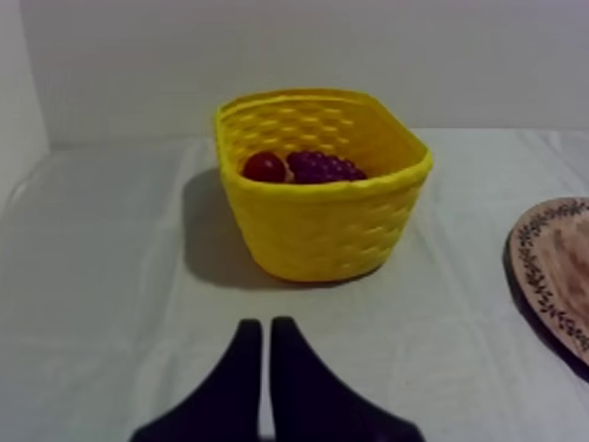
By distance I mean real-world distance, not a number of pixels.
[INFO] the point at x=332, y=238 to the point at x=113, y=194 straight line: 0.33m
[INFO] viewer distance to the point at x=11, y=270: 0.44m
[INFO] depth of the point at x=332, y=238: 0.37m
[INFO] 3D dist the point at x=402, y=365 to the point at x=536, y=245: 0.21m
